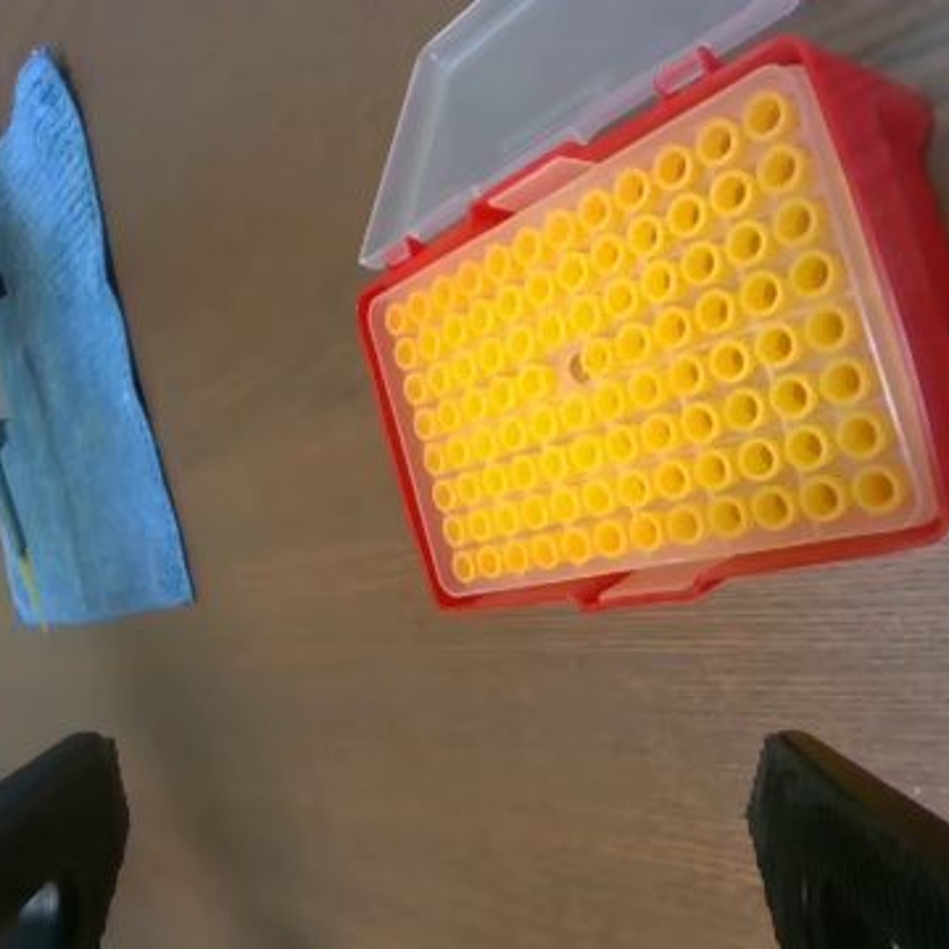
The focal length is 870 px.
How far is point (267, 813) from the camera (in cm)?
43.5
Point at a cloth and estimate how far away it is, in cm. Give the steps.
Pixel: (80, 457)
Endpoints: (3, 132), (117, 614)
Span in pixels = sqrt((117 - 3)^2 + (614 - 132)^2) = 495 px
Physical span: about 30.6 cm
Distance from the camera = focal length * physical span / span in pixels = 870 * 30.6 / 495 = 53.8 cm
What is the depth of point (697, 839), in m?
0.25
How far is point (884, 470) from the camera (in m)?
0.14
